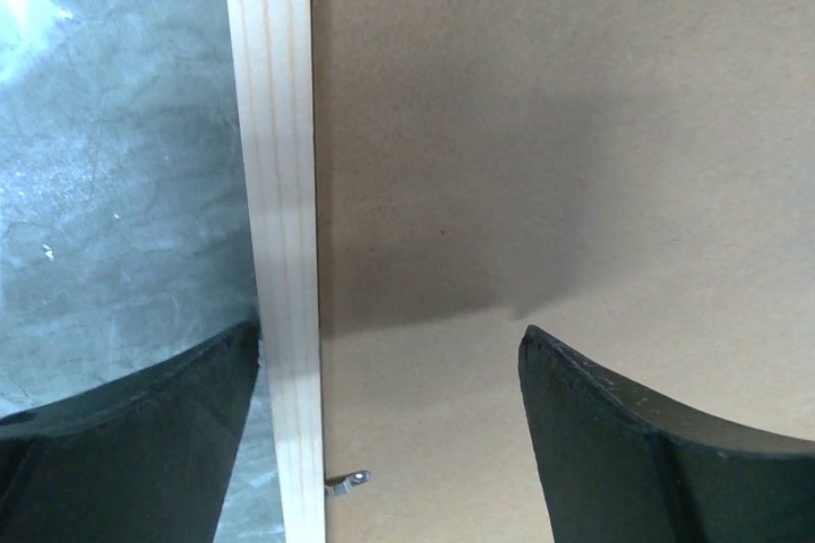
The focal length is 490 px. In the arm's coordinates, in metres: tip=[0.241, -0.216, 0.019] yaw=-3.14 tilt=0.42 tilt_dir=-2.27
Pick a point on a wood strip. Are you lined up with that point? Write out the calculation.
Wood strip: at (269, 23)
Going straight down, the gripper lands at: (381, 317)
Error right in the image ~ -0.024 m
Error up in the image ~ 0.084 m
Image right, in the arm's axes = (cos(yaw), sin(yaw)) = (cos(-3.14), sin(-3.14)) = (-1.000, -0.002)
Image up, in the arm's axes = (-sin(yaw), cos(yaw)) = (0.002, -1.000)
Move = error right * image right + error up * image up = -0.024 * (-1.000, -0.002) + 0.084 * (0.002, -1.000) = (0.024, -0.084) m
Target = tip + move = (0.241, -0.216) + (0.024, -0.084) = (0.265, -0.300) m
Distance to move = sqrt(0.024**2 + (-0.084)**2) = 0.087 m
Lined up (within 0.02 m)? 0.087 >= 0.02, so no
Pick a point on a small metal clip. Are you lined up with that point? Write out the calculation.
Small metal clip: at (340, 485)
Going straight down, the gripper lands at: (381, 317)
Error right in the image ~ -0.019 m
Error up in the image ~ -0.083 m
Image right, in the arm's axes = (cos(yaw), sin(yaw)) = (cos(-3.14), sin(-3.14)) = (-1.000, -0.002)
Image up, in the arm's axes = (-sin(yaw), cos(yaw)) = (0.002, -1.000)
Move = error right * image right + error up * image up = -0.019 * (-1.000, -0.002) + (-0.083) * (0.002, -1.000) = (0.019, 0.083) m
Target = tip + move = (0.241, -0.216) + (0.019, 0.083) = (0.260, -0.133) m
Distance to move = sqrt(0.019**2 + 0.083**2) = 0.085 m
Lined up (within 0.02 m)? 0.085 >= 0.02, so no
